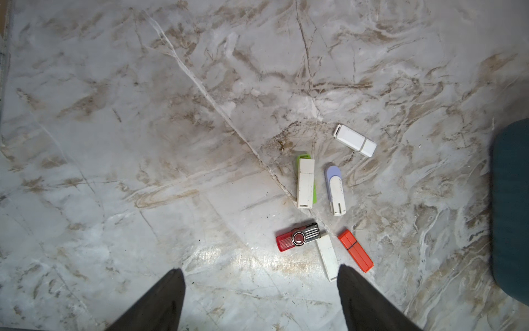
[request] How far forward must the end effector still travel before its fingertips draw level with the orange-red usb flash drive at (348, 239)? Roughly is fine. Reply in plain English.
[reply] Measured along the approach axis, the fingertips are short of the orange-red usb flash drive at (348, 239) by 11 cm.
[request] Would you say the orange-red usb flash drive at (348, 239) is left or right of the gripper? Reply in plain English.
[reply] With the gripper as reference, the orange-red usb flash drive at (348, 239) sits to the right.
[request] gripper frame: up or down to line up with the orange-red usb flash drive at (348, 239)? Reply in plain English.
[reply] To aim directly at the orange-red usb flash drive at (348, 239), the end effector must shift, in its own frame, down.
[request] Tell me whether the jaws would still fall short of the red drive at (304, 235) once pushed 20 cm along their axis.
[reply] no
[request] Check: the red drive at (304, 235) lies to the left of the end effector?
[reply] no
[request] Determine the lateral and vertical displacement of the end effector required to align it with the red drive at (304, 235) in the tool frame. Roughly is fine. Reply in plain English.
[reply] To line the gripper up with the red drive at (304, 235) in its own frame, it should move 5 cm to the right and 8 cm down.
